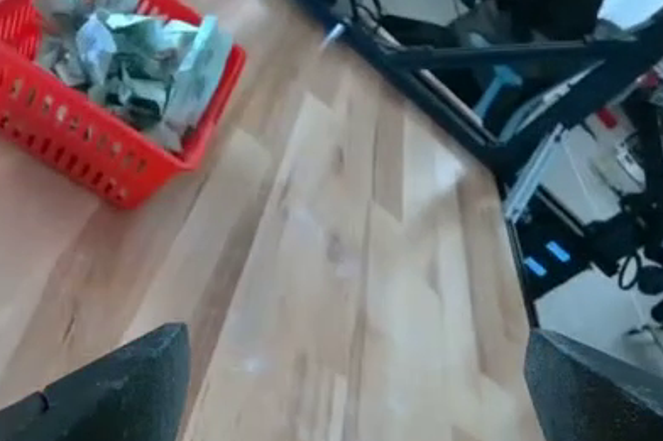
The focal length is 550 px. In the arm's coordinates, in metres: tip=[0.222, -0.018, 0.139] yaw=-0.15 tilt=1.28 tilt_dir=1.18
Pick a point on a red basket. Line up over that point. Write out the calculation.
Red basket: pixel (44, 115)
Where the gripper would land: below the picture
Error right in the picture ≈ -0.090 m
Error up in the picture ≈ 0.164 m
Picture right, in the arm's axes = (cos(yaw), sin(yaw)) = (cos(-0.15), sin(-0.15)) = (0.989, -0.149)
Picture up, in the arm's axes = (-sin(yaw), cos(yaw)) = (0.149, 0.989)
Move = error right · picture right + error up · picture up = -0.090 · (0.989, -0.149) + 0.164 · (0.149, 0.989) = (-0.065, 0.176) m
Target = tip + move = (0.222, -0.018) + (-0.065, 0.176) = (0.157, 0.158) m
Length of the move = √((-0.065)² + 0.176²) = 0.188 m
Lined up before the move (within 0.02 m)? 0.188 ≥ 0.02, so no
